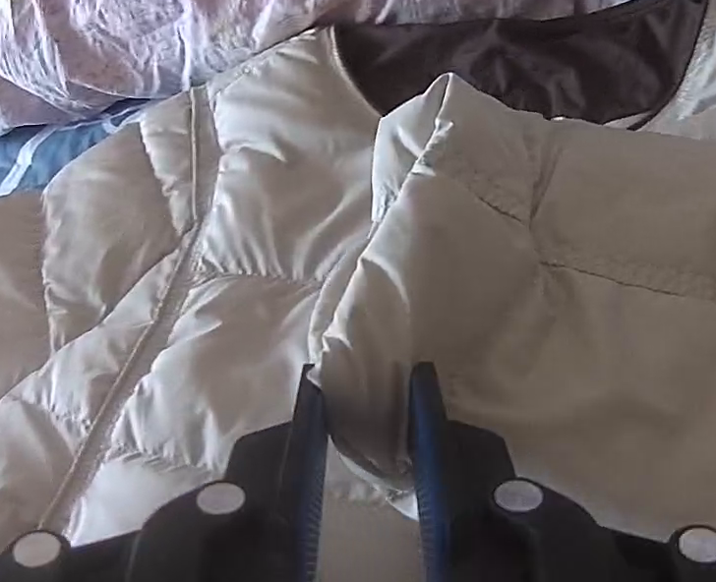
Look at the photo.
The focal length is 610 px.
(1) Which object, point (225, 225) or point (589, 347), has more distance to the camera?
Solution: point (225, 225)
(2) Which object, point (658, 243) or point (73, 573), has more distance to the camera?
Solution: point (658, 243)
(3) Which object, point (161, 313) or point (598, 551), has more distance to the camera?
Solution: point (161, 313)
